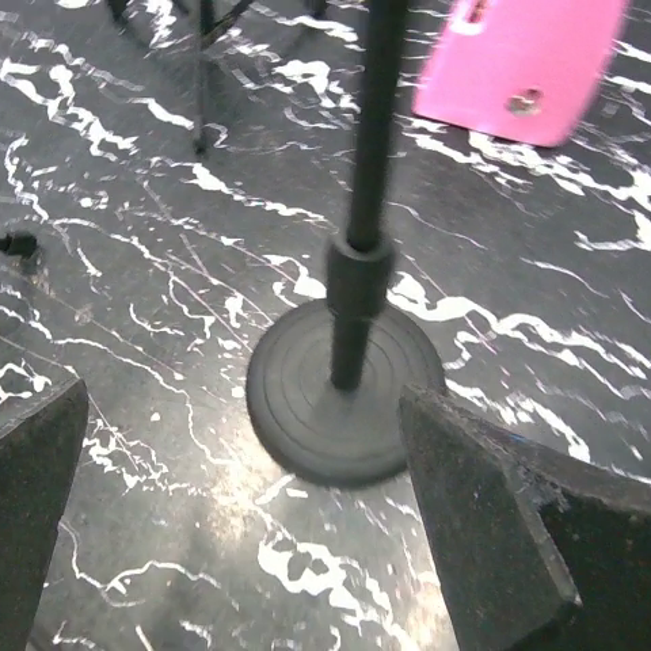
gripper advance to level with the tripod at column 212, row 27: 34.7 centimeters
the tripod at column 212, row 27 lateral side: Left
